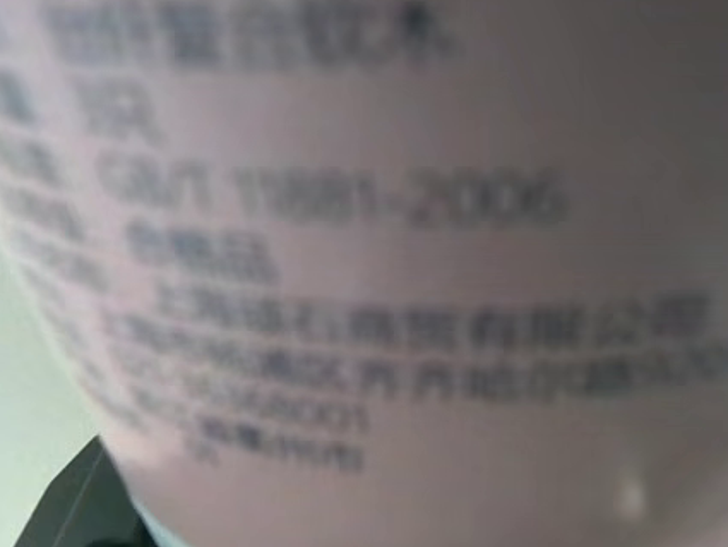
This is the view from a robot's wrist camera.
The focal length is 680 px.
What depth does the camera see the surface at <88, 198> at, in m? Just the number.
0.049
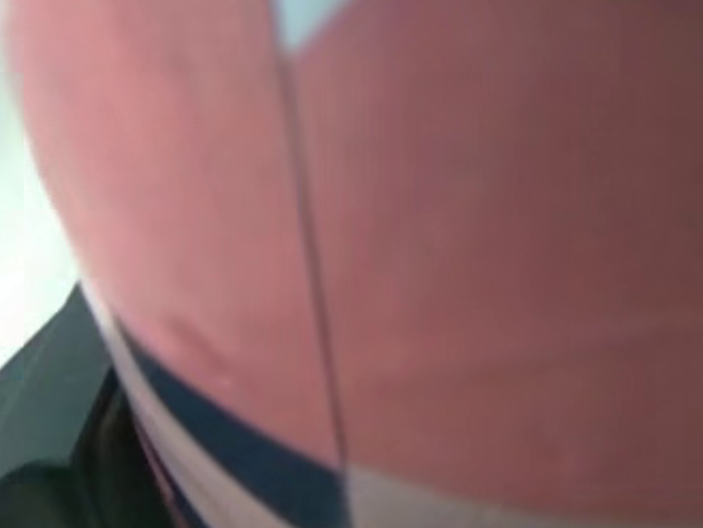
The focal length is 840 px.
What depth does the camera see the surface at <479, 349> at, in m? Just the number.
0.053
